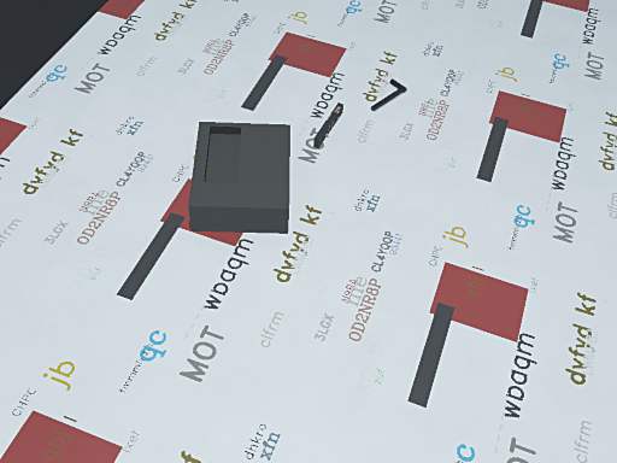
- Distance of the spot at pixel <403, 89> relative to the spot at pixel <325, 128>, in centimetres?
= 14.8
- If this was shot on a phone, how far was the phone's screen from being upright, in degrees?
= 52
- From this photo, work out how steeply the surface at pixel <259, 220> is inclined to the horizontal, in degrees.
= 90
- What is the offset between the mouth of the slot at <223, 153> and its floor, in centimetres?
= 1.3
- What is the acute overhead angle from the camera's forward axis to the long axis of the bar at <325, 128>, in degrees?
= 22
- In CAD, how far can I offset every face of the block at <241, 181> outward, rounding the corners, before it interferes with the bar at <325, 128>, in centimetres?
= 3.3
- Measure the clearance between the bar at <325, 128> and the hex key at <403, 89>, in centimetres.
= 4.0
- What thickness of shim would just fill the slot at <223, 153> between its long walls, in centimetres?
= 3.9
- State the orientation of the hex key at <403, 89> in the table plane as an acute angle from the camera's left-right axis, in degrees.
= 44
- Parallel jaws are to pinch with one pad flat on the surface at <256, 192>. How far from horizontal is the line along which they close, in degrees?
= 90
